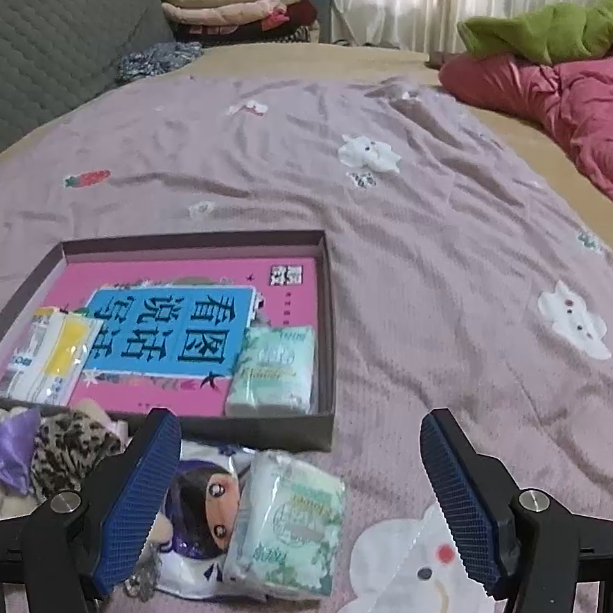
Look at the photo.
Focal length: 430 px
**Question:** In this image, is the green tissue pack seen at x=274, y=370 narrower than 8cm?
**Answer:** Yes.

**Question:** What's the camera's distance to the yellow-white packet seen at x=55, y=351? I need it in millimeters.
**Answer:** The depth is 314mm.

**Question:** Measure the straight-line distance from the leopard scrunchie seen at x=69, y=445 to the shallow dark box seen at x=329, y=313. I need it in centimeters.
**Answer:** Estimated: 21.3cm.

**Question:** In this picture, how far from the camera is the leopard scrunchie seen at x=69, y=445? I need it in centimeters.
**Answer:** It's 19.7cm away.

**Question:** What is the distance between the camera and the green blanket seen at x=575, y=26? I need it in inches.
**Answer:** The depth is 27.1in.

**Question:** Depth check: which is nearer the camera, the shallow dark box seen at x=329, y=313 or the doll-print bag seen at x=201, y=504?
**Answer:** The doll-print bag is in front.

